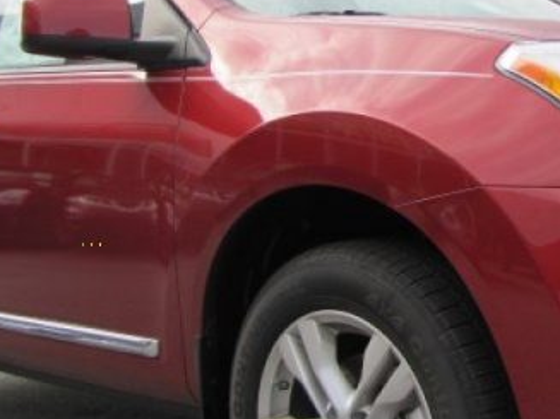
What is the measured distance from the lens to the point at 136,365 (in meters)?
2.71

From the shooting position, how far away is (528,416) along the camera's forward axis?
1861 millimetres

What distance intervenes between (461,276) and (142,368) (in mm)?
1027

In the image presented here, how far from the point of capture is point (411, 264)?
205 centimetres

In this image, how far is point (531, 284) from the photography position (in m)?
1.82

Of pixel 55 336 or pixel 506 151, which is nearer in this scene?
pixel 506 151

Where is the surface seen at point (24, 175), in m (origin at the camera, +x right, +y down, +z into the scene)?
(-0.66, -0.09, 2.98)

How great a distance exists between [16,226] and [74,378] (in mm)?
430

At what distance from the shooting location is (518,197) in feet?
6.04

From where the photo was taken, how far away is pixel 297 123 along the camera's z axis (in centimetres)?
222

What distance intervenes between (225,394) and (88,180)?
2.06 ft

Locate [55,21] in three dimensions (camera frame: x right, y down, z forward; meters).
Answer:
(-0.50, -0.43, 2.57)

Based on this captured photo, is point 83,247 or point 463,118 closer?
point 463,118

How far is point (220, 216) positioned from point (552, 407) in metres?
0.87

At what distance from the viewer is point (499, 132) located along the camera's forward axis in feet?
6.23

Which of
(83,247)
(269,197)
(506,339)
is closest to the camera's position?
(506,339)

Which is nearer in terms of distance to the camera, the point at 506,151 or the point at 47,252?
the point at 506,151

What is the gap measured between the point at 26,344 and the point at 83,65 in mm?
772

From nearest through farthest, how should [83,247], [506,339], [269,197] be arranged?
[506,339] < [269,197] < [83,247]

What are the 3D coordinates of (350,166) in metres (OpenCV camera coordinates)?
(0.13, -0.08, 2.09)

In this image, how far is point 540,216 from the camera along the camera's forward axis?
1814 mm

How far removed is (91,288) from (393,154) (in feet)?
3.47

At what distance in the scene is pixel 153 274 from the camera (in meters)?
2.59
